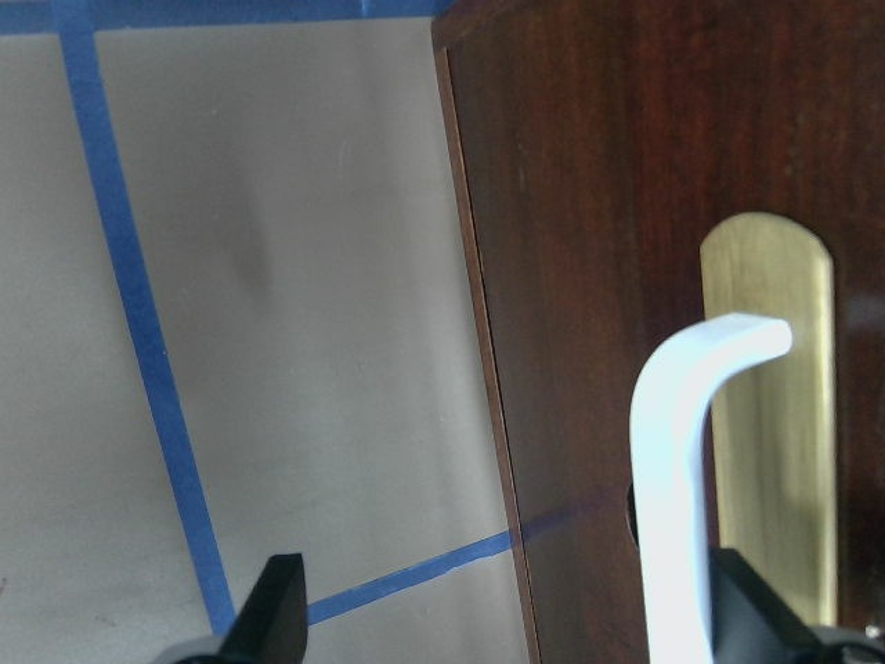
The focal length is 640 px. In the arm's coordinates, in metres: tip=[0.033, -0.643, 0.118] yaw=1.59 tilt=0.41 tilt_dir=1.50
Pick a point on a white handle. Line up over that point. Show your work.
White handle: at (678, 471)
Where the gripper would land: (362, 433)
Gap right in the image ≈ 0.019 m
Gap up in the image ≈ 0.036 m, ignoring height (the point only appears below the landing spot because of the viewpoint)
Image right, in the arm's axes = (cos(yaw), sin(yaw)) = (cos(1.59), sin(1.59)) = (-0.019, 1.000)
Image up, in the arm's axes = (-sin(yaw), cos(yaw)) = (-1.000, -0.019)
Move = gap right * image right + gap up * image up = 0.019 * (-0.019, 1.000) + 0.036 * (-1.000, -0.019) = (-0.036, 0.018) m
Goal = tip + move = (0.033, -0.643) + (-0.036, 0.018) = (-0.003, -0.625) m
Distance to move = sqrt((-0.036)^2 + 0.018^2) = 0.040 m
Lined up already (within 0.02 m)? 0.040 >= 0.02, so no
